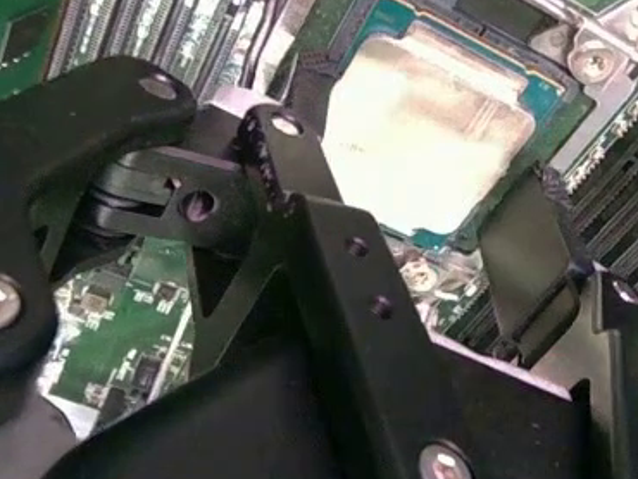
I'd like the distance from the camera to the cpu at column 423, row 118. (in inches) 5.7 in
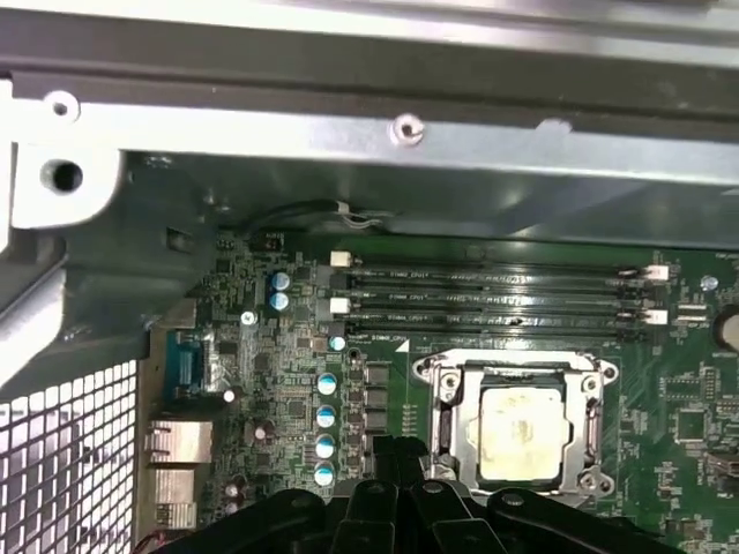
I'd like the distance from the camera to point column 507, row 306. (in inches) 8.7 in
